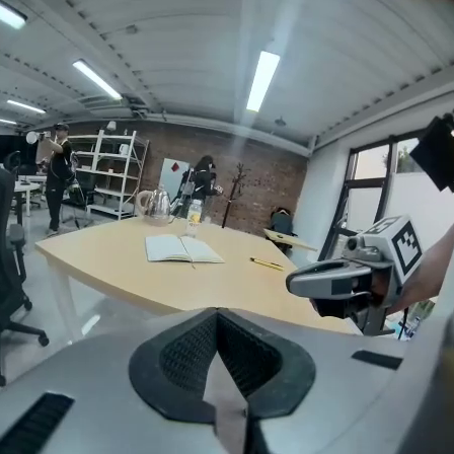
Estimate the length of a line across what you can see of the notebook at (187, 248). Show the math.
Actual size ~ 26.6 cm
Edge pixels: (146, 247), (212, 249)
Size in the image = sqrt((212 - 146)**2 + (249 - 247)**2) = 66 px
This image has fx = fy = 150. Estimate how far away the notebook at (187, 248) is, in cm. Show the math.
Distance = focal length * actual size / size in the image = 150 * 26.6 / 66 = 60.5 cm
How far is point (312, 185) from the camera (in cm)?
273.6
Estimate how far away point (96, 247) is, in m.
0.422
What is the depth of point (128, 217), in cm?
330.3
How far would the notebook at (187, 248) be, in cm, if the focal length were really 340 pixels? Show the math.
Distance = focal length * actual size / size in the image = 340 * 26.6 / 66 = 137.0 cm
